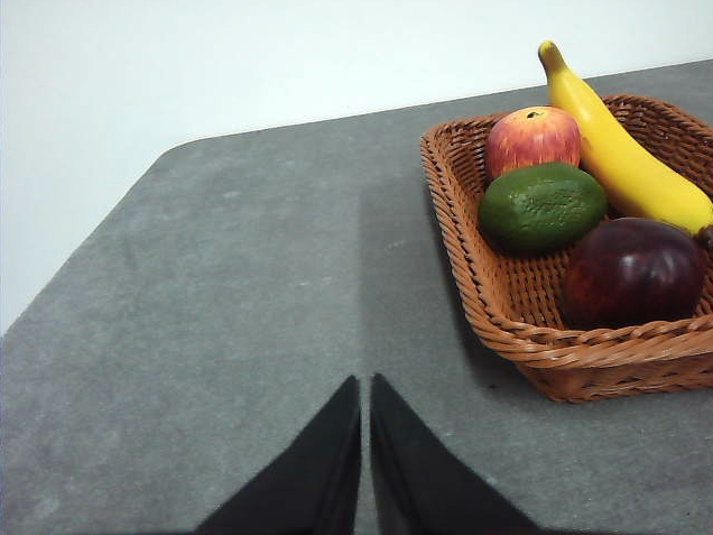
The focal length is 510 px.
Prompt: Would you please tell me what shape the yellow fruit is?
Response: The yellow fruit is long and slender.

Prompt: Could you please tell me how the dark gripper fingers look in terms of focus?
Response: Blurry and out of focus

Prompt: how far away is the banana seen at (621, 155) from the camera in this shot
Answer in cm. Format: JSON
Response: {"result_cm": 35.0}

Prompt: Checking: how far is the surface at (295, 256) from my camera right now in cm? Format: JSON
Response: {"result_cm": 41.0}

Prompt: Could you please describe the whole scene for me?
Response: A brown woven basket holding several pieces of fruit sits on the right side of a grey surface. The rest of the surface is empty, with a plain white background behind it. Two dark gripper fingers reach in from the bottom of the view.

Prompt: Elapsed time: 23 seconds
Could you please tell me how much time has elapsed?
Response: The elapsed time is 23 seconds.

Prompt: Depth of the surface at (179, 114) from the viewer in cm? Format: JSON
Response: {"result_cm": 70.1}

